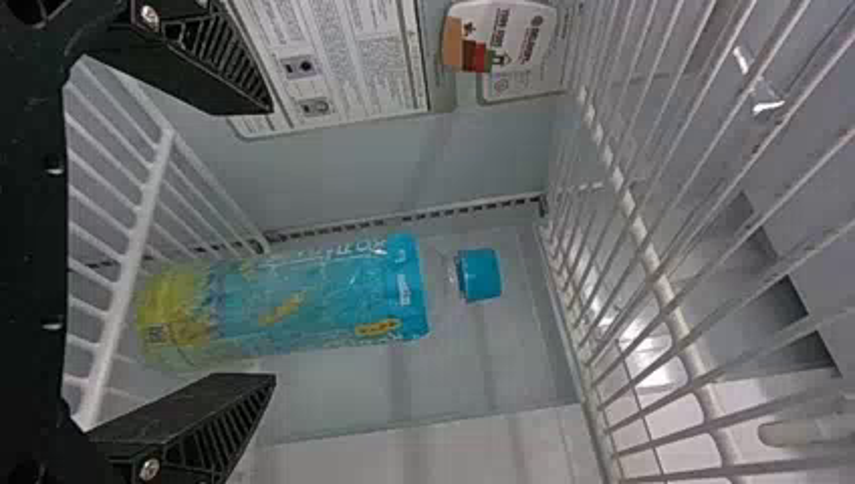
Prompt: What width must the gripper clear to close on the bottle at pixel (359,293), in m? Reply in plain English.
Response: The bottle at pixel (359,293) has a width of 0.055 meters.

